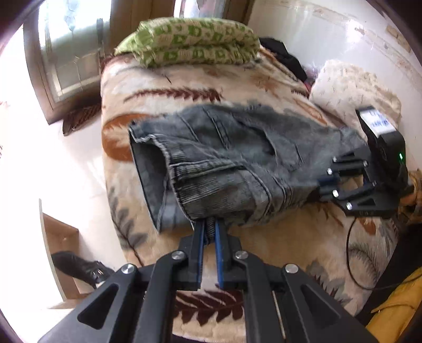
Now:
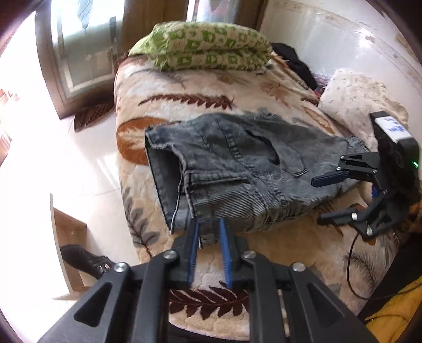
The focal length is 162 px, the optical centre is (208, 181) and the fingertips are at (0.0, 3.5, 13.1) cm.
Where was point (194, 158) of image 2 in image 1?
[180, 148]
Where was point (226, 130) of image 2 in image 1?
[216, 120]
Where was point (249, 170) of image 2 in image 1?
[244, 158]
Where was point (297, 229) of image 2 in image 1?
[296, 223]
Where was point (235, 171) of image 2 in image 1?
[228, 158]
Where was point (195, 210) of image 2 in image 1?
[185, 207]
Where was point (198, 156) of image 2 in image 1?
[184, 145]
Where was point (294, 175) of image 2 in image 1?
[289, 168]
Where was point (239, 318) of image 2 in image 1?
[240, 322]
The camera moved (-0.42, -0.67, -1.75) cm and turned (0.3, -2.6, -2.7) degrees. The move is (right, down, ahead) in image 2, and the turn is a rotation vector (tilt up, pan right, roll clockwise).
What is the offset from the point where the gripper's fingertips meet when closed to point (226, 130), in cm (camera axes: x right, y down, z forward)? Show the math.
Match in image 1: (216, 120)
Lens distortion: small
With the camera's turn undone = (216, 120) rotated by (-0.3, 2.6, 2.7) degrees = (226, 121)
Disparity in y = 121 − 130 = -9 px, too small to triangulate
Estimated depth ≈ 21.7 cm
Right of the camera ≈ 2.5 cm
Down from the camera ≈ -7.0 cm
From the fingertips = (right, down, depth) − fingertips = (2.5, -7.0, 21.7) − (0.0, 3.5, 13.1) = (2.5, -10.5, 8.6) cm
Between the fingers? no
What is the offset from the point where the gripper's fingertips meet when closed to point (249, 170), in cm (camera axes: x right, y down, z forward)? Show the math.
Match in image 1: (244, 158)
Lens distortion: small
With the camera's turn undone = (244, 158) rotated by (-0.3, 2.6, 2.7) degrees = (253, 161)
Disparity in y = 161 − 170 = -9 px, too small to triangulate
Estimated depth ≈ 17.8 cm
Right of the camera = (x − centre x) × depth ÷ focal length = (249 − 208) × 17.8 ÷ 162 = 4.5 cm
Down from the camera = (y − centre y) × depth ÷ focal length = (170 − 181) × 17.8 ÷ 162 = -1.2 cm
From the fingertips = (right, down, depth) − fingertips = (4.5, -1.2, 17.8) − (0.0, 3.5, 13.1) = (4.5, -4.7, 4.7) cm
Between the fingers? no
